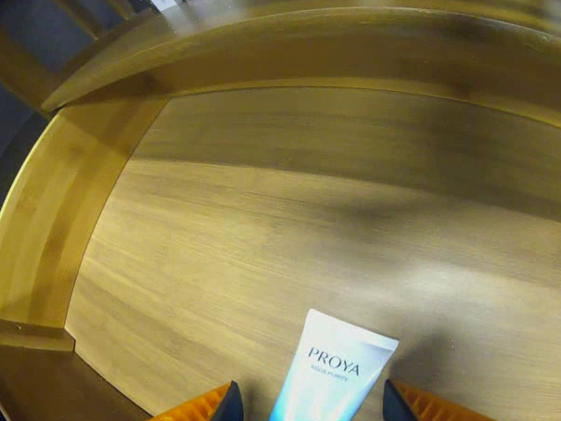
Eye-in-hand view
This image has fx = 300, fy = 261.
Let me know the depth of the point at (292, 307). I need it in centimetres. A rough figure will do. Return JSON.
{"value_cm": 16}
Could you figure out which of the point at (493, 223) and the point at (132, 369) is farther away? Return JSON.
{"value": "point at (132, 369)"}
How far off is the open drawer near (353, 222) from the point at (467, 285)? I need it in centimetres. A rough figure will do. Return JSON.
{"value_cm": 8}
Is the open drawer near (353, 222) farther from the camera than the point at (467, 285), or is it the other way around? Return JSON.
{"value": "open drawer near (353, 222)"}
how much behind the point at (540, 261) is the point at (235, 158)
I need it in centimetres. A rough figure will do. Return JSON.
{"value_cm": 11}
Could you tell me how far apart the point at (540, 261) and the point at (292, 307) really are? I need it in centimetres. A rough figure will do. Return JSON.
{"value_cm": 15}
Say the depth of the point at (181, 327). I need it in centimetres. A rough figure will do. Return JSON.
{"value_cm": 18}
